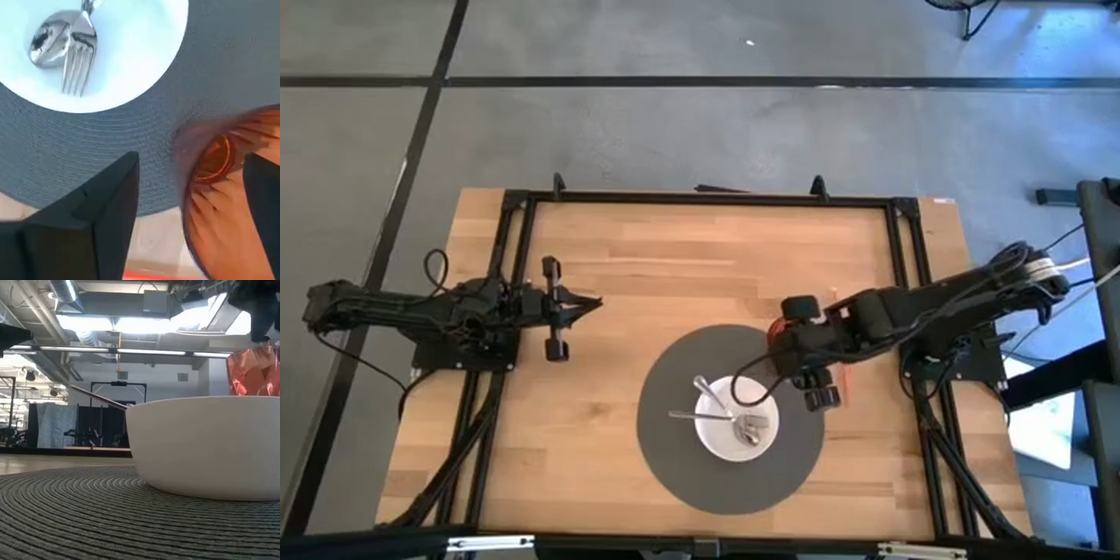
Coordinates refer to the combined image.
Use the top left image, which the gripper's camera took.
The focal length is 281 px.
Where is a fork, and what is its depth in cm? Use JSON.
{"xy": [77, 49], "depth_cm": 25.5}
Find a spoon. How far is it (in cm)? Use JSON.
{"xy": [52, 38], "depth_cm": 24.2}
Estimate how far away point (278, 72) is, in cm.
27.9
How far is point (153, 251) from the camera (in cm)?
28.1
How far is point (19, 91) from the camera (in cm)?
20.3
